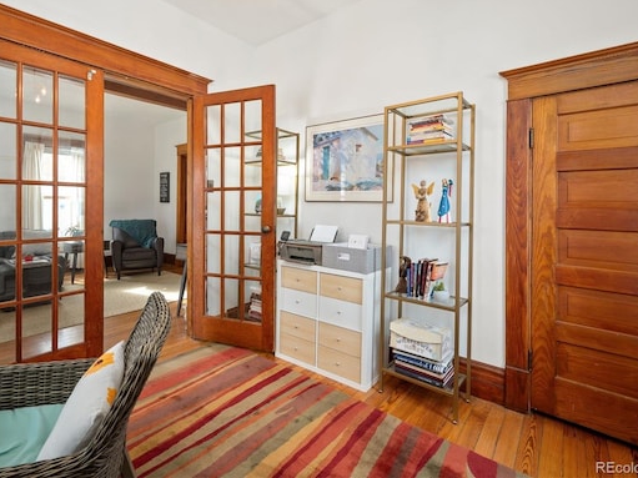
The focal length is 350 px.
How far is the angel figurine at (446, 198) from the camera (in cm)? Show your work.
Edge pixels: (447, 178), (443, 222)
Actual size: about 27.9 cm
Size in pixels = sqrt((447 - 443)^2 + (222 - 178)^2) = 44 px
Depth = focal length * actual size / size in pixels = 350 * 27.9 / 44 = 221.9 cm
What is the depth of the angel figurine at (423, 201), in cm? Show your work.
Edge pixels: (424, 180), (417, 222)
Actual size: about 28.3 cm
Size in pixels = sqrt((424 - 417)^2 + (222 - 180)^2) = 43 px
Depth = focal length * actual size / size in pixels = 350 * 28.3 / 43 = 230.3 cm
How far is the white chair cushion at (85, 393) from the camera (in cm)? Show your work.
Edge pixels: (124, 341), (57, 458)
Actual size: about 37.2 cm
Size in pixels = sqrt((124 - 57)^2 + (458 - 341)^2) = 135 px
Depth = focal length * actual size / size in pixels = 350 * 37.2 / 135 = 96.4 cm
